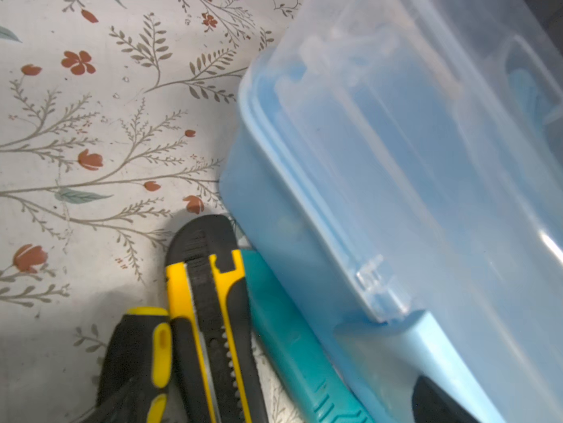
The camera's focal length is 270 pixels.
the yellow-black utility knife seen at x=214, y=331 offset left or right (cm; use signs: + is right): -2.9
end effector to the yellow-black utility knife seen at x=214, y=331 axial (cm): 3.4
